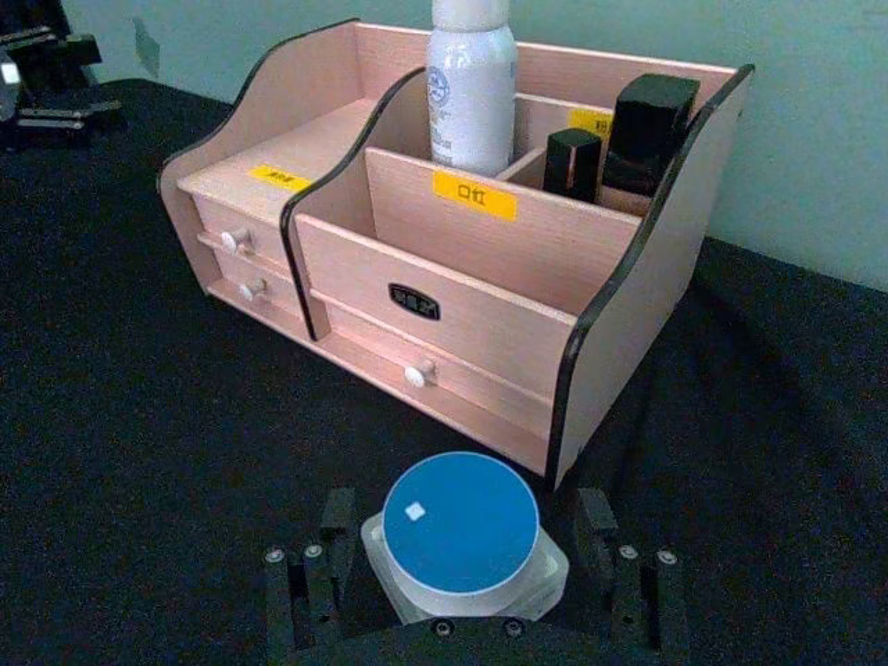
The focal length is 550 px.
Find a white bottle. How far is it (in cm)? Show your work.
Pixel: (473, 52)
Opposite edges: (429, 88), (514, 88)
Size in pixels = 514 − 429 = 85 px
Real size ≈ 4.1 cm
Depth = focal length × real size / size in pixels = 550 × 4.1 / 85 = 26.5 cm
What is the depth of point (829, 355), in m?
0.302
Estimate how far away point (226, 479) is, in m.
0.269
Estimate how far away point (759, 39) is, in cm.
32.7
